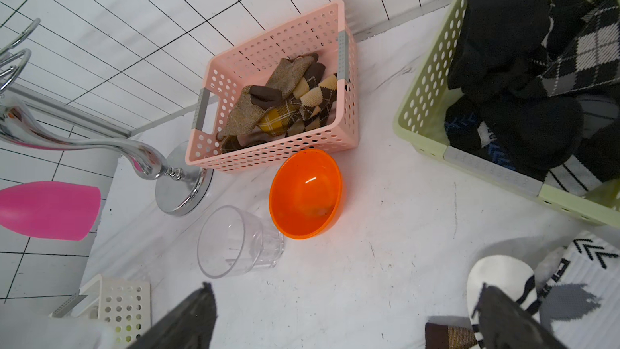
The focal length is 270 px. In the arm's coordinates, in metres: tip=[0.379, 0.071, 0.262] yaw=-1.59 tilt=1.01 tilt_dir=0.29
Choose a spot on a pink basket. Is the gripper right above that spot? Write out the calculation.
Pink basket: pixel (316, 33)
Where the gripper would land: (440, 300)
Error right in the image ≈ -0.140 m
Error up in the image ≈ 0.378 m
Image right, in the arm's axes = (cos(yaw), sin(yaw)) = (cos(-1.59), sin(-1.59)) = (-0.019, -1.000)
Image up, in the arm's axes = (-sin(yaw), cos(yaw)) = (1.000, -0.019)
Move = error right × image right + error up × image up = -0.140 × (-0.019, -1.000) + 0.378 × (1.000, -0.019) = (0.381, 0.133) m
New position = tip + move = (0.379, 0.071) + (0.381, 0.133) = (0.760, 0.204) m
Distance to move = √(0.381² + 0.133²) = 0.404 m
Lined up (within 0.02 m)? 0.404 ≥ 0.02, so no
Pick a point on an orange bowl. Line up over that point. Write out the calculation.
Orange bowl: pixel (306, 189)
Where the gripper would land: (440, 300)
Error right in the image ≈ -0.167 m
Error up in the image ≈ 0.133 m
Image right, in the arm's axes = (cos(yaw), sin(yaw)) = (cos(-1.59), sin(-1.59)) = (-0.019, -1.000)
Image up, in the arm's axes = (-sin(yaw), cos(yaw)) = (1.000, -0.019)
Move = error right × image right + error up × image up = -0.167 × (-0.019, -1.000) + 0.133 × (1.000, -0.019) = (0.136, 0.164) m
New position = tip + move = (0.379, 0.071) + (0.136, 0.164) = (0.515, 0.235) m
Distance to move = √(0.136² + 0.164²) = 0.213 m
Already lined up (within 0.02 m)? 0.213 ≥ 0.02, so no
